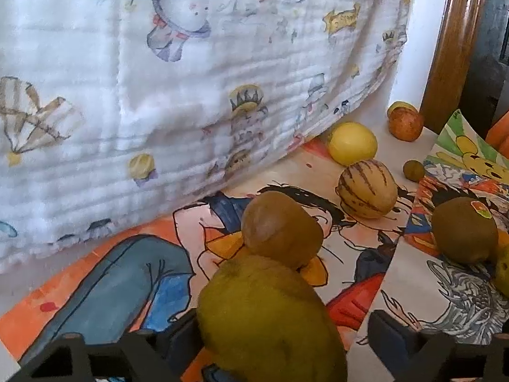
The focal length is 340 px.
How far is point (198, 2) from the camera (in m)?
0.131
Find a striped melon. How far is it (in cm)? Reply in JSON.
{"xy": [367, 187], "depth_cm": 27.1}
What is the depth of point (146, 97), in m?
0.134
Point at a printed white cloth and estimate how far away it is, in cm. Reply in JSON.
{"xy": [111, 69], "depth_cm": 11.3}
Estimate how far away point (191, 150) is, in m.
0.174
